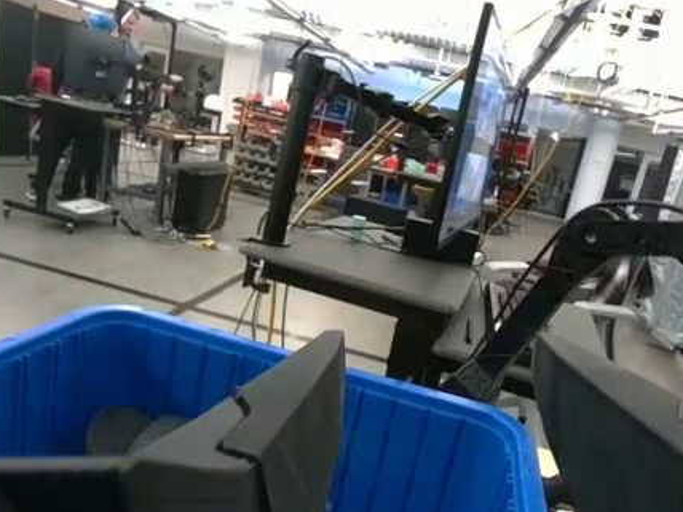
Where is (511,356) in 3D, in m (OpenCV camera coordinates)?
(0.201, 0.118, 0.589)

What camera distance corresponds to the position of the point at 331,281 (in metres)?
0.923

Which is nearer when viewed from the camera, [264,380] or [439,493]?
[264,380]

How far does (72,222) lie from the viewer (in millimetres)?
3685

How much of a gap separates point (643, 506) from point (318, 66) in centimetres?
95.4

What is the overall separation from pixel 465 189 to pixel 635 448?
100.9 cm

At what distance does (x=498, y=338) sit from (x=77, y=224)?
12.450 feet

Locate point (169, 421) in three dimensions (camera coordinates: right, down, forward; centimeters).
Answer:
(-16.2, 15.9, 50.9)

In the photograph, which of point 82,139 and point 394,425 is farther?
point 82,139

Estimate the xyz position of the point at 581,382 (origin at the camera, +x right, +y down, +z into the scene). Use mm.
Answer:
(39, 20, 79)

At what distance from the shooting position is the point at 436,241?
99.3 cm

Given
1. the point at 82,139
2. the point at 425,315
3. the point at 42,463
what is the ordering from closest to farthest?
the point at 42,463
the point at 425,315
the point at 82,139

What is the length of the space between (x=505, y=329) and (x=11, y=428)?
1.572 ft

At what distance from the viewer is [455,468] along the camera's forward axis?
41.0cm

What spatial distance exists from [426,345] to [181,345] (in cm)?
49.3

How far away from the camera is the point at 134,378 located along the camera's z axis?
1.737ft

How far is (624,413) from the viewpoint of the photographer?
2.63 inches

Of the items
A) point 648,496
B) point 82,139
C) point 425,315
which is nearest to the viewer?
point 648,496

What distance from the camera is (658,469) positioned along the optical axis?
60 millimetres

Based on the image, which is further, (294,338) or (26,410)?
(294,338)

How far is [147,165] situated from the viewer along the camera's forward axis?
14.027 ft

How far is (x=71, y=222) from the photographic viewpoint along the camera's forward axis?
12.082ft
